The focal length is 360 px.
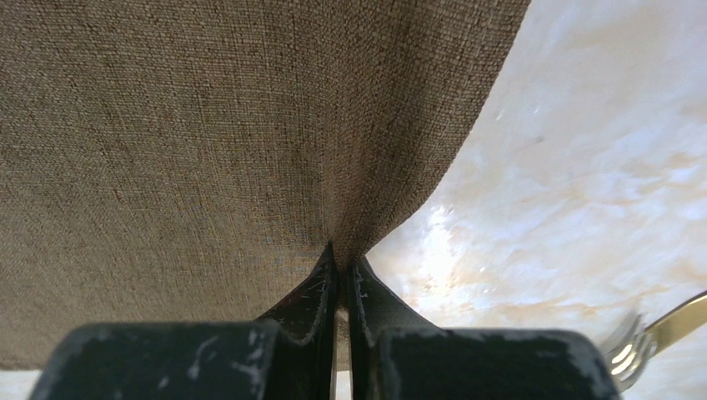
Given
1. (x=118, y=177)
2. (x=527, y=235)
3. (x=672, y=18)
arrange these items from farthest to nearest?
(x=527, y=235)
(x=118, y=177)
(x=672, y=18)

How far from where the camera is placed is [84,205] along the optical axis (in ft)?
0.428

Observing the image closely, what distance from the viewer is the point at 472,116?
0.354 feet

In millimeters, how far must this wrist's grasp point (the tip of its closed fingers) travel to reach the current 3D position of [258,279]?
42

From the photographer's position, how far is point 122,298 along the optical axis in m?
0.166

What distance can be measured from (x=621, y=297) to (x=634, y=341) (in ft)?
0.141

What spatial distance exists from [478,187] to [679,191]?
76 mm

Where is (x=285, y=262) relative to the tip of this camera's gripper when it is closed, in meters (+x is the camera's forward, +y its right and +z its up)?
(0.004, -0.025, -0.005)

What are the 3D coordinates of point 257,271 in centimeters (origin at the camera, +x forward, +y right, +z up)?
(15.6, -4.2, -3.0)

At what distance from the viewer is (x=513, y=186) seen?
0.425 feet

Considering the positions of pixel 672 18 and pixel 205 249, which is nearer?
pixel 672 18

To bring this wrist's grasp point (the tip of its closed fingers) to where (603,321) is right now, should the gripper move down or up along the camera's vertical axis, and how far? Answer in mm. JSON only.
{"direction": "down", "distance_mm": 42}

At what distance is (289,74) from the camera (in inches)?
4.02

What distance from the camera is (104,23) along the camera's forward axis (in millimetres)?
93

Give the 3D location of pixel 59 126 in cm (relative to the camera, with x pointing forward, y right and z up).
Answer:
(11.0, -9.1, 2.4)

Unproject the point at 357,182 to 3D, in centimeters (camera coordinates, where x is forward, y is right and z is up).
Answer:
(12.5, 0.1, 0.7)

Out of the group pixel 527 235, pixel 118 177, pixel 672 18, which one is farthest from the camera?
pixel 527 235

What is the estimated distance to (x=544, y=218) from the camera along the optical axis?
5.51 inches

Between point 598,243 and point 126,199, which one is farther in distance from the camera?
point 598,243

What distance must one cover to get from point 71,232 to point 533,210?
0.179 meters

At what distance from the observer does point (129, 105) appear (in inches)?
4.21

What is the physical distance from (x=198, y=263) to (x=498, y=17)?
0.459 feet

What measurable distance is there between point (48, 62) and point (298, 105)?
0.069 metres

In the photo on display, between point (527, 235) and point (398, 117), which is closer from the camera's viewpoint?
point (398, 117)

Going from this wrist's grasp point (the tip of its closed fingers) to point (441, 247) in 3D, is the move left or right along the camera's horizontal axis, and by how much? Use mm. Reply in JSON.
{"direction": "right", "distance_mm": 40}

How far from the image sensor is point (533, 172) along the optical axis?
12.6 cm
